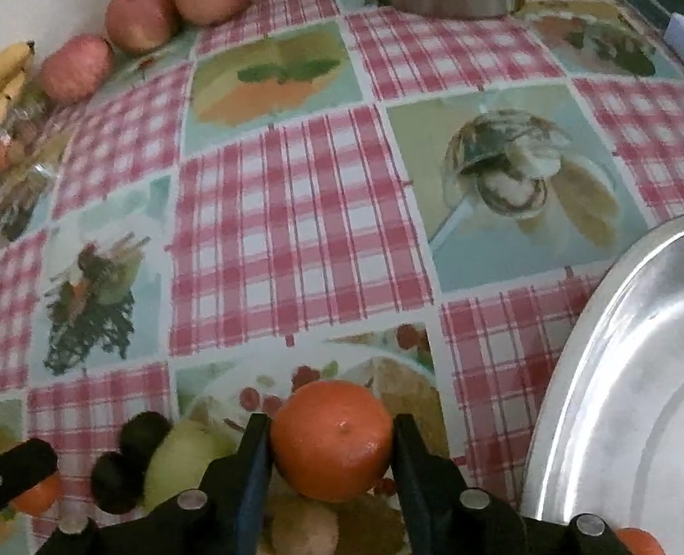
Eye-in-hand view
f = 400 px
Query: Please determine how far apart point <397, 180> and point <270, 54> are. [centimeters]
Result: Around 15.4 cm.
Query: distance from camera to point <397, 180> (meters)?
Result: The depth is 0.185 m.
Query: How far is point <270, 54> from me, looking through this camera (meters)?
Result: Maybe 0.252 m.
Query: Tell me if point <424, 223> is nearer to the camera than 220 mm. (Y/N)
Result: Y
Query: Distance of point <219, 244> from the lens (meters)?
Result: Its depth is about 0.191 m.
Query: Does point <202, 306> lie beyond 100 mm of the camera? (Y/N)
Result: Y
